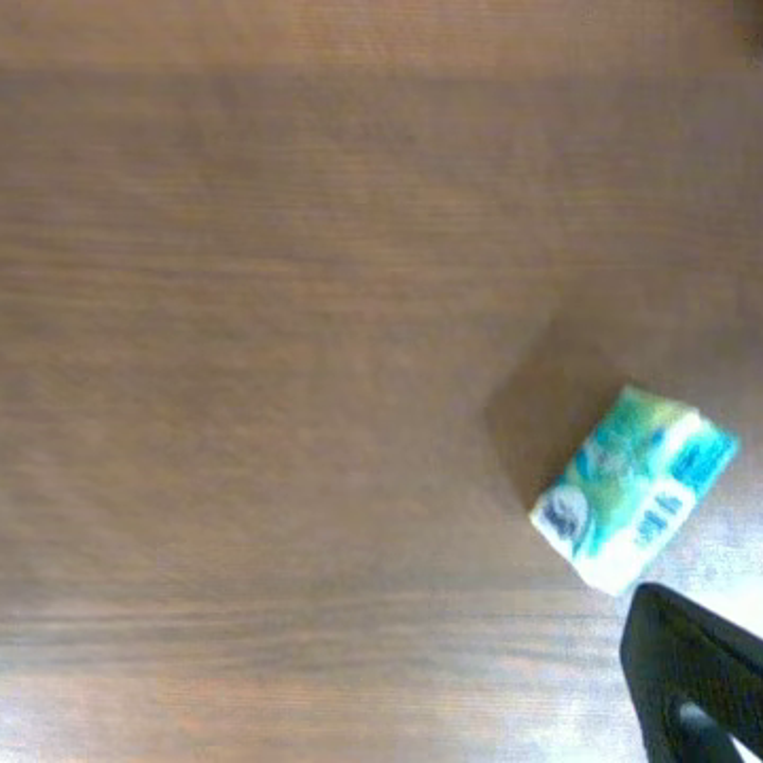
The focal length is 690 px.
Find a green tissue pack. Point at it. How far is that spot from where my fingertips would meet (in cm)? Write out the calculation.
Where the fingertips would meet: at (288, 626), depth ≈ 9.5 cm
Green tissue pack: at (647, 465), depth ≈ 26.3 cm
Forward = object depth − fingertip depth = 26.3 − 9.5 = 16.8 cm
Right of the fingertips ≈ 13.6 cm
Down from the fingertips ≈ -0.2 cm
Distance = √(forward² + right² + down²) = √(16.8² + 13.6² + (-0.2)²) = 21.6 cm
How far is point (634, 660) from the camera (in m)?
0.093
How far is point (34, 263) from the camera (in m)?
0.304
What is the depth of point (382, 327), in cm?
30.5
